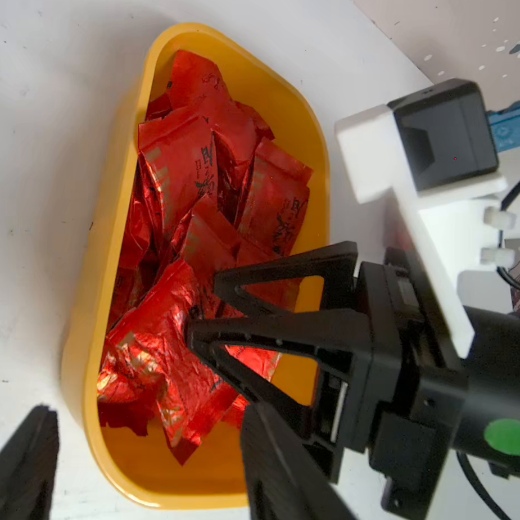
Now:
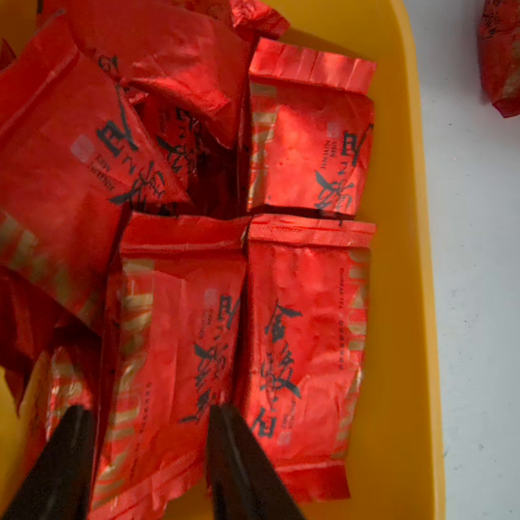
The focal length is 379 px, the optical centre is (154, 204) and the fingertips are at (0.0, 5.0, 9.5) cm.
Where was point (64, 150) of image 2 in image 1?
[189, 150]
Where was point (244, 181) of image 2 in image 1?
[241, 207]
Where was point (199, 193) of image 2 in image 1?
[221, 206]
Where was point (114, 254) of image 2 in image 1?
[188, 211]
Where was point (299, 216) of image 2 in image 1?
[265, 239]
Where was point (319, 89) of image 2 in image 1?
[285, 173]
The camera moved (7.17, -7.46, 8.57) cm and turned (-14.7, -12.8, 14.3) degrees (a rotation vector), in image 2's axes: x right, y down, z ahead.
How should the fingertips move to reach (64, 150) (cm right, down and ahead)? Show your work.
Same point in image 1: (189, 150)
Lens distortion: small
Corrected for the turn = (189, 150) rotated by (14.7, 12.8, -14.3) degrees = (254, 21)
Disparity in x = 254 - 64 = 190 px
Pixels from centre = 254 - 154 = 100 px
Depth = (focal length · move right - pixels from centre · move ahead) / disparity = (379 · 7.17 - 100 · 8.57) / 190 = (2717.43 - 857) / 190 = 1860.43 / 190 = 9.8 cm
Right of the camera = (x - centre x) · depth / focal length = (64 - 154) · 9.8 / 379 = -2.3 cm
Down from the camera = (y - centre y) · depth / focal length = (150 - 204) · 9.8 / 379 = -1.4 cm
From the fingertips = (right, down, depth) - fingertips = (-2.3, -1.4, 9.8) - (0.0, 5.0, 9.5) = (-2.3, -6.4, 0.3) cm
Would closing now pinch that exact spot? no
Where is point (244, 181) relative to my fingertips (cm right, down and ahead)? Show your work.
Same point in image 1: (241, 207)
Lens distortion: small
Corrected for the turn = (241, 207) rotated by (14.7, 12.8, -14.3) degrees = (327, 68)
Disparity in y = 68 - 181 = -113 px
Pixels from centre = 68 - 204 = -136 px
Depth = (focal length · move down - pixels from centre · move ahead) / disparity = (379 · (-7.46) - (-136) · 8.57) / (-113) = (-2827.34 - (-1165.52)) / (-113) = -1661.82 / (-113) = 14.7 cm
Right of the camera = (x - centre x) · depth / focal length = (244 - 154) · 14.7 / 379 = 3.5 cm
Down from the camera = (y - centre y) · depth / focal length = (181 - 204) · 14.7 / 379 = -0.9 cm
From the fingertips = (right, down, depth) - fingertips = (3.5, -0.9, 14.7) - (0.0, 5.0, 9.5) = (3.5, -5.9, 5.2) cm
Would closing now pinch that exact spot? no
